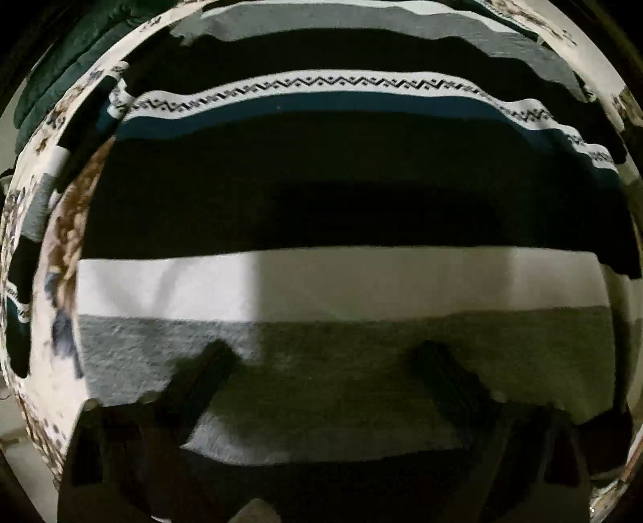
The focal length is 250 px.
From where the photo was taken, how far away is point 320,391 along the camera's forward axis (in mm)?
98

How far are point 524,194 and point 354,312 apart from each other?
0.120 meters

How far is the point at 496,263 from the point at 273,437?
0.448 feet

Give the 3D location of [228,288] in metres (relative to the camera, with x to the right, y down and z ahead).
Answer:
(-0.043, 0.007, 0.104)

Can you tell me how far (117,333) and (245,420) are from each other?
9.2 cm

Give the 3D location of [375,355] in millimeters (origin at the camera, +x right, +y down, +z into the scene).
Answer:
(22, 35, 98)

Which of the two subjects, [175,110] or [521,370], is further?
[175,110]

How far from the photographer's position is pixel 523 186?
0.332ft

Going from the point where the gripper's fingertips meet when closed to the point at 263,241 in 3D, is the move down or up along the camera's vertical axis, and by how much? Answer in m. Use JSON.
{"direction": "up", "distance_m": 0.048}

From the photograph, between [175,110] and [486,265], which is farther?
[175,110]

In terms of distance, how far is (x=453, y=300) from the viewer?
9.8 cm

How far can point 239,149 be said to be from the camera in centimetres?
11.1

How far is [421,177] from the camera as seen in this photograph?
0.104 m

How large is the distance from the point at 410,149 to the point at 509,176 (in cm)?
6.3

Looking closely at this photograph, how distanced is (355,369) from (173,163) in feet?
0.479

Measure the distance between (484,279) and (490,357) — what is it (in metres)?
0.038

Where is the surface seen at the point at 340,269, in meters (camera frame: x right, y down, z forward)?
(0.007, -0.001, 0.103)

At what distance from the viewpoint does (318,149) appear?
0.108 metres

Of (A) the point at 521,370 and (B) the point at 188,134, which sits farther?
(B) the point at 188,134

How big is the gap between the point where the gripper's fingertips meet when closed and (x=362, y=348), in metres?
0.036

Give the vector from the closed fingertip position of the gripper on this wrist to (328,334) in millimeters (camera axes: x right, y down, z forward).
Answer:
(2, -9, -30)

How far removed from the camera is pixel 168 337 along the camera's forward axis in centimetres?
10.3

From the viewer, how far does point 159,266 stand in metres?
0.107

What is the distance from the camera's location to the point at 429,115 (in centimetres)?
10.9

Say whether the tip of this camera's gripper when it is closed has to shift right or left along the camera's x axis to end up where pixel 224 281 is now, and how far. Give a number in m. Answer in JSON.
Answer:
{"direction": "left", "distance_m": 0.045}
